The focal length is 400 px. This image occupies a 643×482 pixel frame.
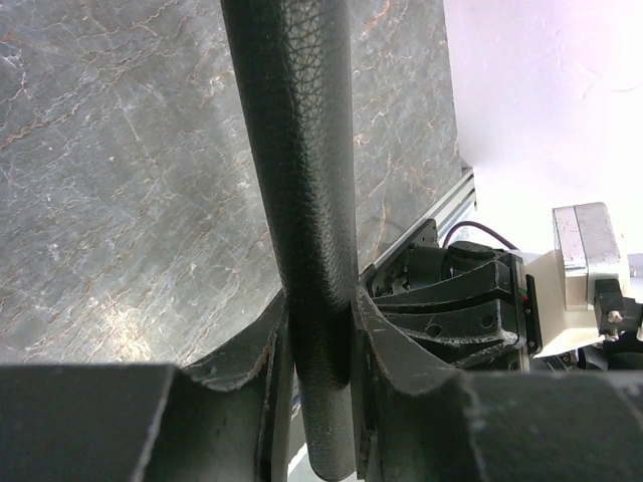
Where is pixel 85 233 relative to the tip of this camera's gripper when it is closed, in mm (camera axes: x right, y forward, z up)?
(-150, 95, 24)

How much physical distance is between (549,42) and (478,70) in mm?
108

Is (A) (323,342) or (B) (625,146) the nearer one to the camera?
(A) (323,342)

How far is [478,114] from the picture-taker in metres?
0.70

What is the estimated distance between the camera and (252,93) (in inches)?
3.14

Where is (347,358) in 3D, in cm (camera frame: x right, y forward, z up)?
(0.7, 13.3, -3.9)

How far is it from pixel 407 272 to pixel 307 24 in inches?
19.64

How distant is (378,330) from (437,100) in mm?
606

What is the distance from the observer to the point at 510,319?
0.692 ft

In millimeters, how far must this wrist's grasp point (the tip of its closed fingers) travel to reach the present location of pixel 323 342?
29

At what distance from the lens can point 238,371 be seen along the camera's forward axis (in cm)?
7.3

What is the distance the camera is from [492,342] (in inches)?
8.25

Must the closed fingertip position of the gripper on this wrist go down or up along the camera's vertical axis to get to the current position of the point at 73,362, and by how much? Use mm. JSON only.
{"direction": "down", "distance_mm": 57}

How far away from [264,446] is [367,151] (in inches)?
17.16

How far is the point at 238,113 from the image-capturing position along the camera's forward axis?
0.33 meters

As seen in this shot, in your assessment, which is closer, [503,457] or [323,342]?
[503,457]

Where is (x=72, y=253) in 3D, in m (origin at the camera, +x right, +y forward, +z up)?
(-0.157, 0.240, -0.007)

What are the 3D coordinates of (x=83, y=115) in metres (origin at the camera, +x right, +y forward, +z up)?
(-0.149, 0.239, 0.077)

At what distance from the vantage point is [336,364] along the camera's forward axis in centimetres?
13.1

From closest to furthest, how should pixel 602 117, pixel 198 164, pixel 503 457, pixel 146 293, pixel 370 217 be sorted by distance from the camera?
1. pixel 503 457
2. pixel 146 293
3. pixel 198 164
4. pixel 370 217
5. pixel 602 117

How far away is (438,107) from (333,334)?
23.28 inches

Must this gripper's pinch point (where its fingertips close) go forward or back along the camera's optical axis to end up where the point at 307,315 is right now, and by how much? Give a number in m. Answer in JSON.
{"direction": "back", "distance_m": 0.033}

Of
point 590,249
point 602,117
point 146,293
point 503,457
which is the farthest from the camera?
point 602,117

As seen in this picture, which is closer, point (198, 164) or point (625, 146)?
point (198, 164)

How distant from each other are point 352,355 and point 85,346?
20.8cm

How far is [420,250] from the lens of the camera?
1.805ft

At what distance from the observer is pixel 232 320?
34.1 centimetres
